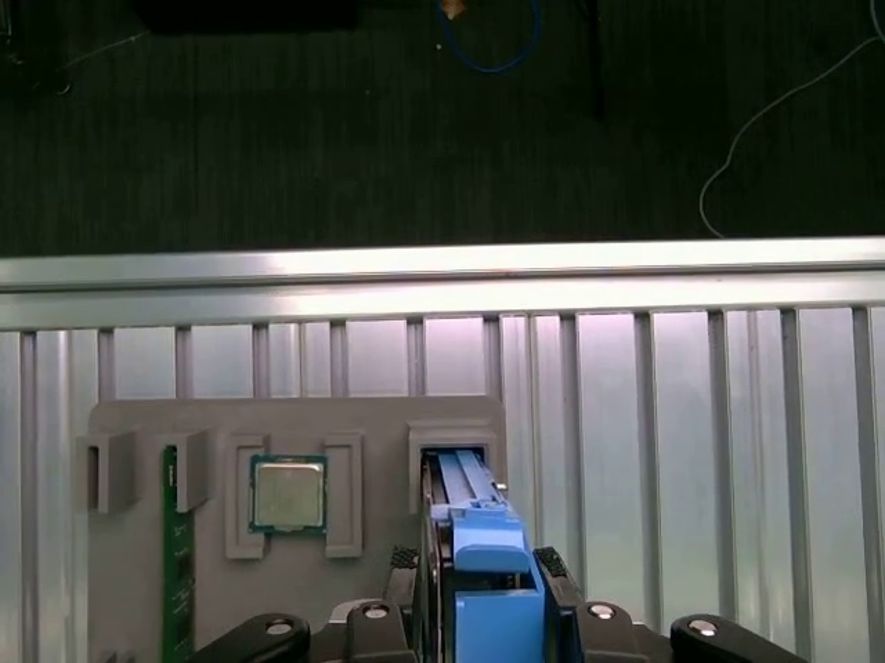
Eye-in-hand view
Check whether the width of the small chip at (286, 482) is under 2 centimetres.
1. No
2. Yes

1

